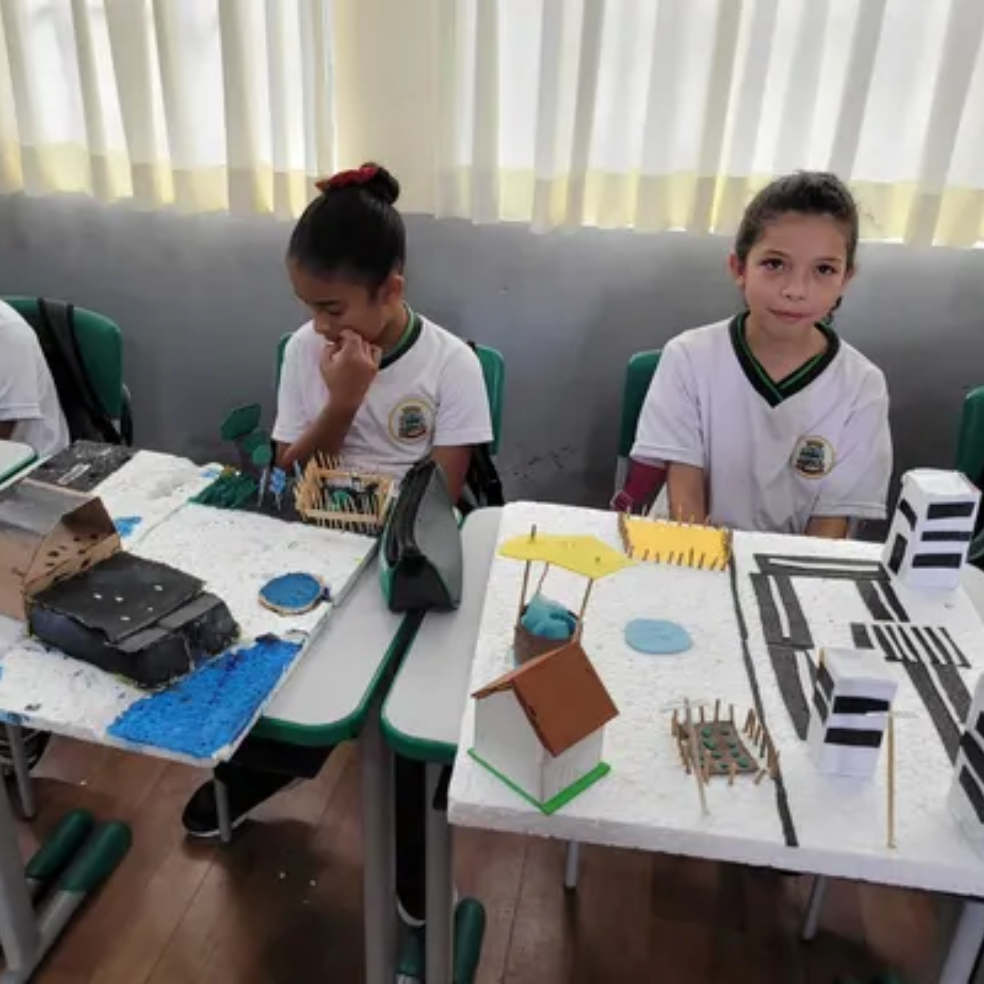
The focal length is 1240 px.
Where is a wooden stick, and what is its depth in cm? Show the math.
Location: (891, 781)
Edge pixels: (891, 714), (894, 849)
Span in the image = sqrt((894 - 891)^2 + (849 - 714)^2) = 135 px
Physical span: about 11.8 cm
Depth = focal length * physical span / span in the image = 1240 * 11.8 / 135 = 108.4 cm
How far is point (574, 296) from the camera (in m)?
2.34
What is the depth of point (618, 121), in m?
2.12
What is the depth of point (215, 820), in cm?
200.4
